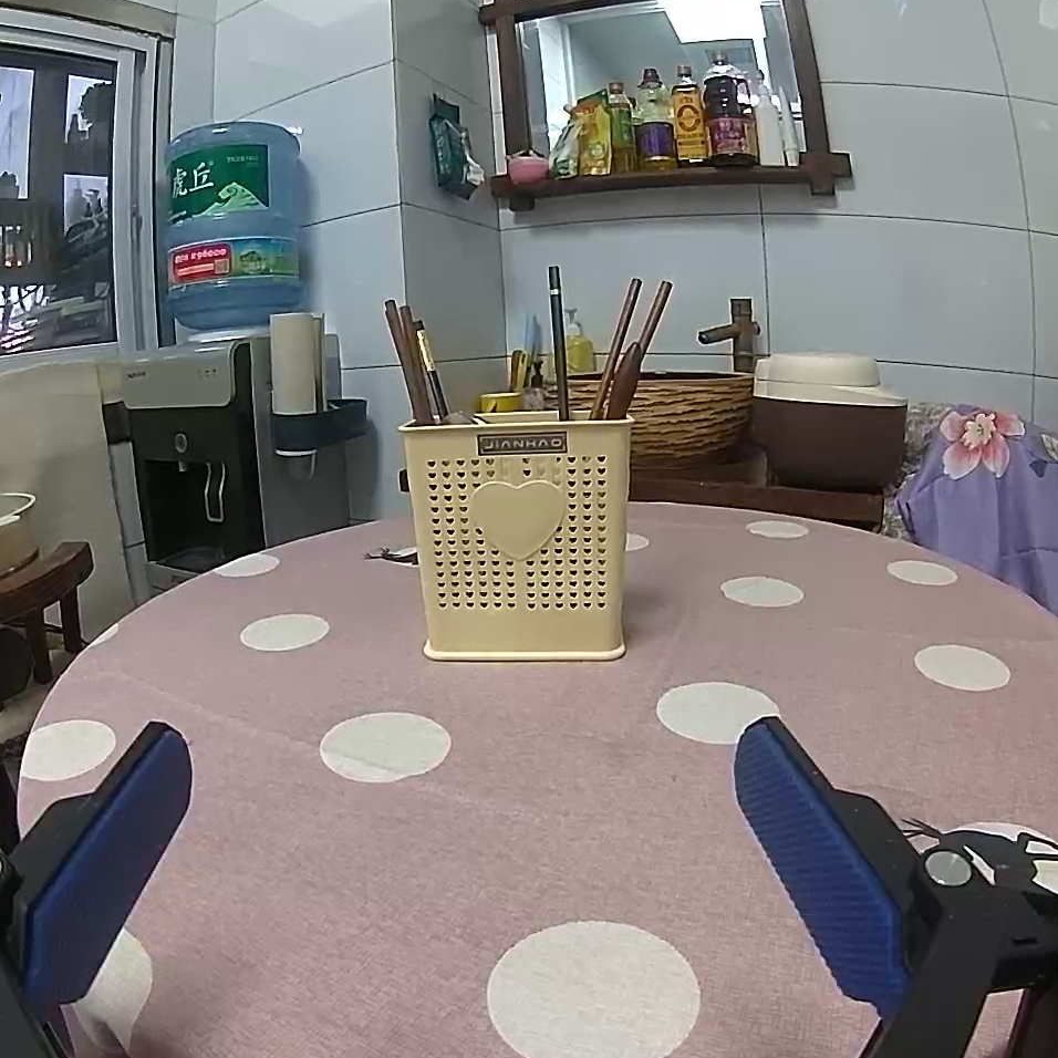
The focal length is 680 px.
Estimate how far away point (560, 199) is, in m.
1.374
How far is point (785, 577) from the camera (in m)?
0.550
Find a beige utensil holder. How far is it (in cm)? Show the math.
Position in the image: (518, 499)
Edges: (516, 414), (516, 660)
Span in the image = 660 - 414 = 246 px
Physical span ≈ 16.0 cm
Distance = focal length * physical span / span in the image = 680 * 16.0 / 246 = 44.2 cm
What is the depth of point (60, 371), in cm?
107.3
